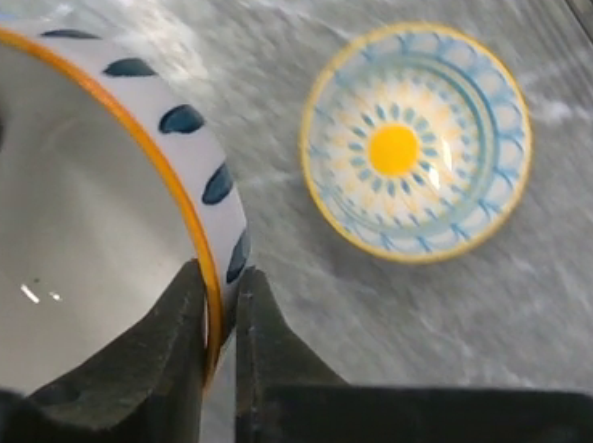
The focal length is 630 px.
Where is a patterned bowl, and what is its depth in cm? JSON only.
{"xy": [417, 135], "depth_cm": 37.2}
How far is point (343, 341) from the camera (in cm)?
39.9
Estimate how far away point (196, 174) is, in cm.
13.2
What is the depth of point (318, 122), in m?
0.34
